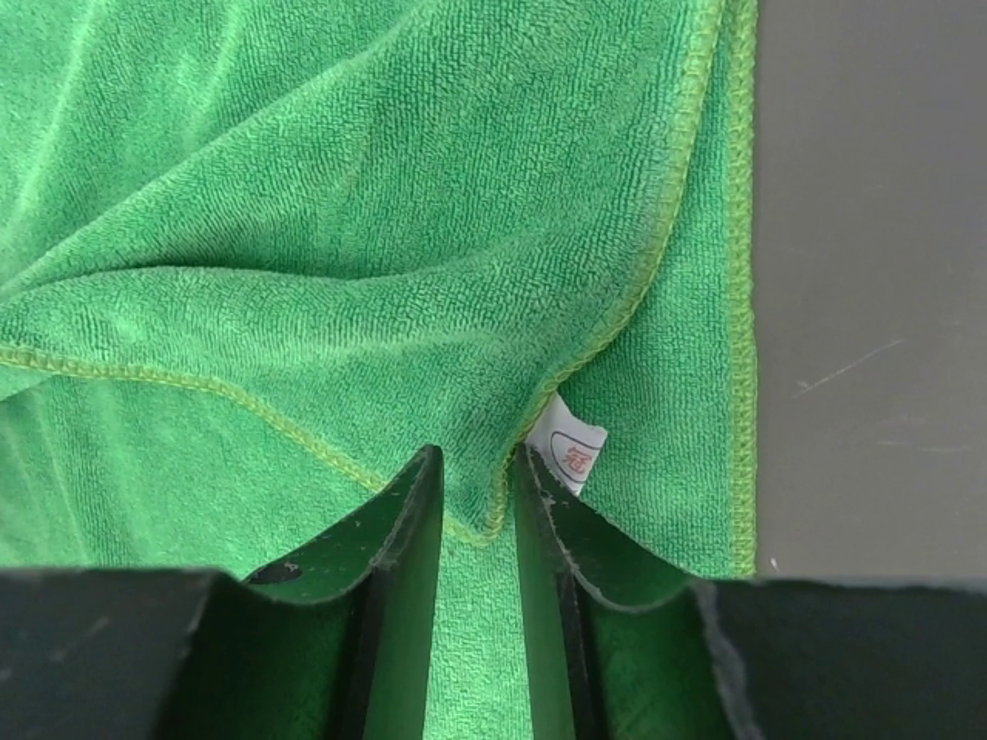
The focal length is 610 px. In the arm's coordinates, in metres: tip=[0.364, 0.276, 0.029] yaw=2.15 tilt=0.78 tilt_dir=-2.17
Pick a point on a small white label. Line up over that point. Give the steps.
Small white label: at (571, 446)
Where the gripper would land: (478, 457)
Offset right in the image ≈ 0.022 m
Offset up in the image ≈ 0.004 m
Image right, in the arm's axes = (cos(yaw), sin(yaw)) = (cos(2.15), sin(2.15)) = (-0.547, 0.837)
Image up, in the arm's axes = (-sin(yaw), cos(yaw)) = (-0.837, -0.547)
Move = offset right × image right + offset up × image up = 0.022 × (-0.547, 0.837) + 0.004 × (-0.837, -0.547) = (-0.015, 0.016) m
Goal = tip + move = (0.364, 0.276) + (-0.015, 0.016) = (0.349, 0.292) m
Distance to move = √((-0.015)² + 0.016²) = 0.022 m
Lined up to begin with (within 0.02 m)? 0.022 ≥ 0.02, so no
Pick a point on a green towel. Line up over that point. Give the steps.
Green towel: at (320, 238)
Where the gripper would land: (478, 457)
Offset right in the image ≈ -0.042 m
Offset up in the image ≈ 0.053 m
Image right, in the arm's axes = (cos(yaw), sin(yaw)) = (cos(2.15), sin(2.15)) = (-0.547, 0.837)
Image up, in the arm's axes = (-sin(yaw), cos(yaw)) = (-0.837, -0.547)
Move = offset right × image right + offset up × image up = -0.042 × (-0.547, 0.837) + 0.053 × (-0.837, -0.547) = (-0.021, -0.064) m
Goal = tip + move = (0.364, 0.276) + (-0.021, -0.064) = (0.343, 0.212) m
Distance to move = √((-0.021)² + (-0.064)²) = 0.067 m
Lined up to begin with (within 0.02 m)? 0.067 ≥ 0.02, so no
